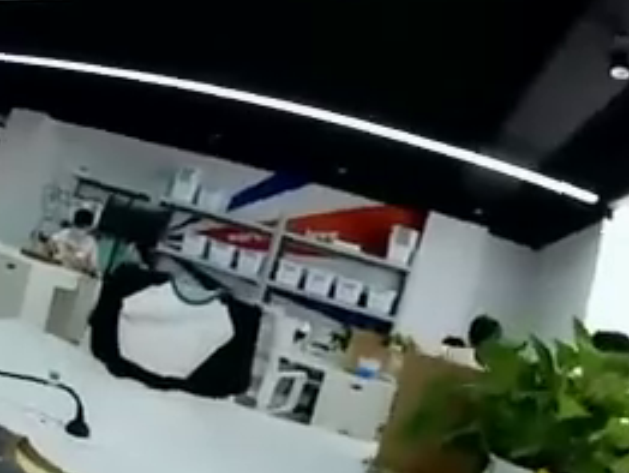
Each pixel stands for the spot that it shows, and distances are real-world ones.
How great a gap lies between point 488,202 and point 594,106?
8.369 feet

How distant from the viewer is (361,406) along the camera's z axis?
2.927 m

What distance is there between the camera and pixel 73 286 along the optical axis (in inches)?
154.66

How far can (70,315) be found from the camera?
3.907 meters

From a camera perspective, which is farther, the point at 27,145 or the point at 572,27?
the point at 27,145

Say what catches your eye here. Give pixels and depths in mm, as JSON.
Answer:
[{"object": "shelf boxes", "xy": [322, 277], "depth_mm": 5317}]

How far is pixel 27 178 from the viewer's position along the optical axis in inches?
227.02

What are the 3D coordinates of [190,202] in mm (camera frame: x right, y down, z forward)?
(-1399, -387, 5609)

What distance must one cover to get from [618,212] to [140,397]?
4.165 meters

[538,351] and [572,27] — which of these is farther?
[572,27]

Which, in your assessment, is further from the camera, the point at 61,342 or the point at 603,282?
the point at 603,282

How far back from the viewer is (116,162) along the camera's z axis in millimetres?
5837

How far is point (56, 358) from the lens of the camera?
101.4cm

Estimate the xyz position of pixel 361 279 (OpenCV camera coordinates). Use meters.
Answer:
(0.491, 0.454, 5.310)

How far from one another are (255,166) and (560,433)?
17.490 feet

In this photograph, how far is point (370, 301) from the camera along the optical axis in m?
5.230

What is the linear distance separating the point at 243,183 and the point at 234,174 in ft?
0.554

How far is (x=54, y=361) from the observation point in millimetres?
976
